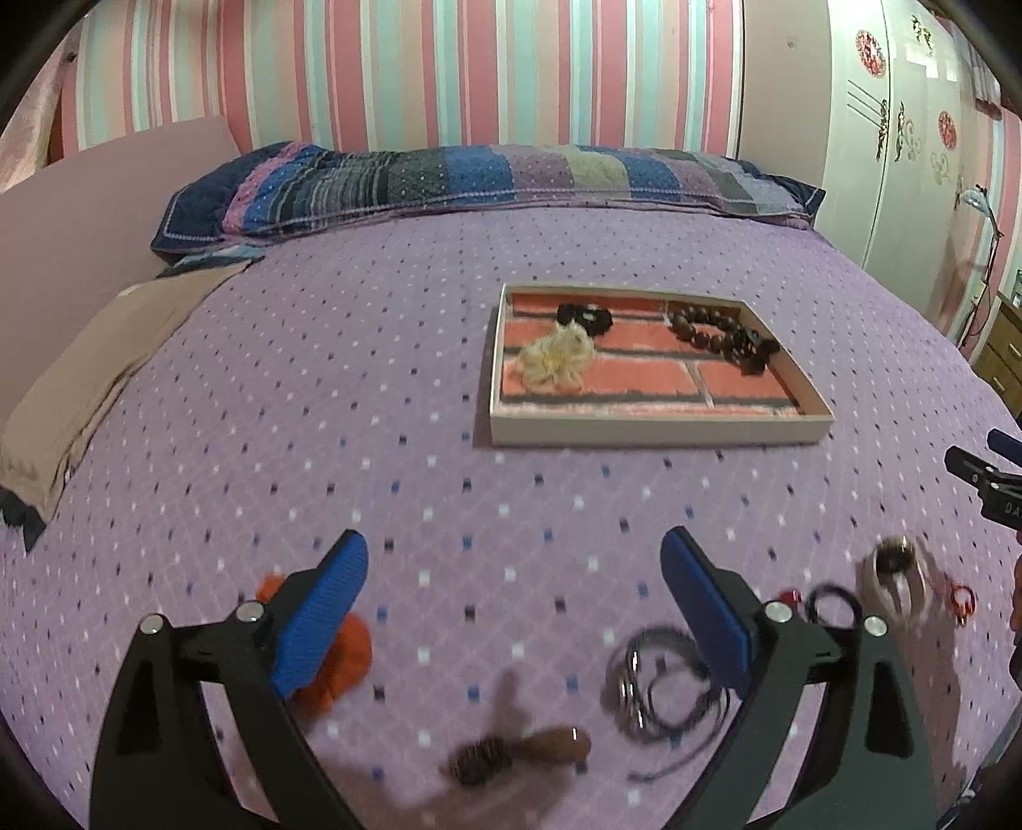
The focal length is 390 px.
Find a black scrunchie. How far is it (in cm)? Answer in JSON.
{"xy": [584, 318], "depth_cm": 43.7}
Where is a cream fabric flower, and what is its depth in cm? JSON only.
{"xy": [554, 361], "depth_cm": 36.6}
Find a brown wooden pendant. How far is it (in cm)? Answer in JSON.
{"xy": [561, 745], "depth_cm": 14.4}
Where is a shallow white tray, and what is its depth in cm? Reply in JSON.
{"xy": [658, 428], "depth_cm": 29.4}
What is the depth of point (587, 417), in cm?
29.0
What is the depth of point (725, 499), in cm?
26.6
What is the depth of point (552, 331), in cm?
44.2
